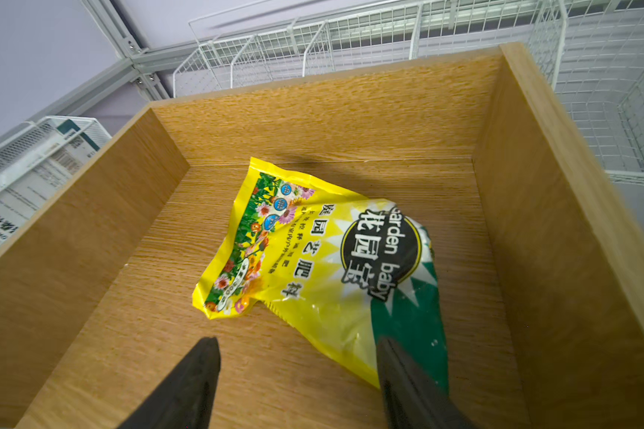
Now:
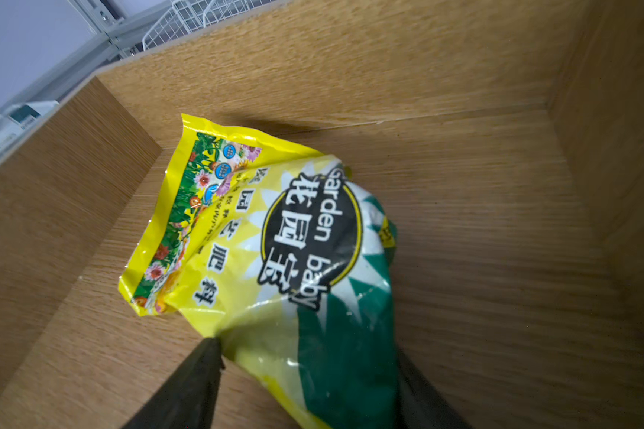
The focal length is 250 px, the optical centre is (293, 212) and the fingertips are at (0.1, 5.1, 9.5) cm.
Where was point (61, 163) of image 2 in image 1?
[122, 173]
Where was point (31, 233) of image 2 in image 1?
[97, 226]
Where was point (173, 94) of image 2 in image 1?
[212, 127]
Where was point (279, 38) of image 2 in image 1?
[301, 101]
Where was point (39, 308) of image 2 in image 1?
[97, 286]
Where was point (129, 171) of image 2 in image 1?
[165, 182]
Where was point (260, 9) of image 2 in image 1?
[290, 82]
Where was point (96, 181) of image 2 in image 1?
[143, 188]
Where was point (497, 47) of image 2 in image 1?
[440, 123]
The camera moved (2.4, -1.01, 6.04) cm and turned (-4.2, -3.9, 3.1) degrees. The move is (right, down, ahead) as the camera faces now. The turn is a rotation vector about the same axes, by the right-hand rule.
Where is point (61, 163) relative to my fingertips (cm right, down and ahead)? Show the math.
In image 1: (122, 173)
Lens distortion: small
Corrected for the turn = (122, 173) rotated by (4.2, 3.9, -3.1) degrees = (142, 165)
Parallax in x = 142 - 61 = 81 px
Pixels from centre = 142 - 293 = -151 px
Depth = (focal length * move right - pixels from centre * move ahead) / parallax = (250 * 2.4 - (-151) * 6.04) / 81 = (600 - (-912.04)) / 81 = 1512.04 / 81 = 18.7 cm
Right of the camera ~ -17.4 cm
Down from the camera ~ -3.4 cm
From the fingertips = (right, down, depth) - fingertips = (-17.4, -3.4, 18.7) - (0.1, 5.1, 9.5) = (-17.5, -8.5, 9.2) cm
Would closing now pinch that exact spot? no
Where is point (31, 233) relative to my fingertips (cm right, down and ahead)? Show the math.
In image 1: (97, 226)
Lens distortion: small
Corrected for the turn = (97, 226) rotated by (4.2, 3.9, -3.1) degrees = (124, 217)
Parallax in x = 124 - 31 = 93 px
Pixels from centre = 124 - 293 = -169 px
Depth = (focal length * move right - pixels from centre * move ahead) / parallax = (250 * 2.4 - (-169) * 6.04) / 93 = (600 - (-1020.76)) / 93 = 1620.76 / 93 = 17.4 cm
Right of the camera = (x - centre x) * depth / focal length = (31 - 293) * 17.4 / 250 = -18.2 cm
Down from the camera = (y - centre y) * depth / focal length = (233 - 212) * 17.4 / 250 = 1.5 cm
From the fingertips = (right, down, depth) - fingertips = (-18.2, 1.5, 17.4) - (0.1, 5.1, 9.5) = (-18.3, -3.6, 7.9) cm
Would closing now pinch that exact spot? no
